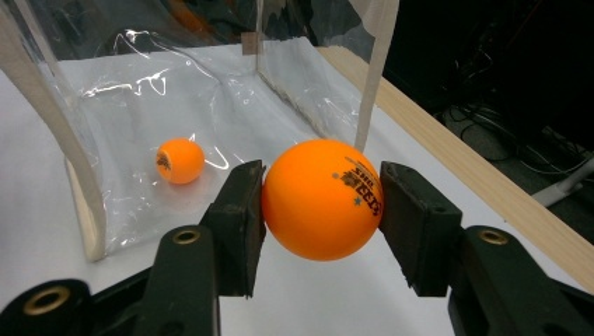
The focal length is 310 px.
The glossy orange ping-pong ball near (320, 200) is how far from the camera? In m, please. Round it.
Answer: 0.08 m
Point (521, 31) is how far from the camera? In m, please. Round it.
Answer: 1.47 m
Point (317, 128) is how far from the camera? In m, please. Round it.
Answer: 0.35 m
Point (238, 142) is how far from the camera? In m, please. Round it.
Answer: 0.32 m
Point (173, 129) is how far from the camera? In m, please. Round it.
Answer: 0.31 m
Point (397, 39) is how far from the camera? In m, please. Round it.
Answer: 1.39 m
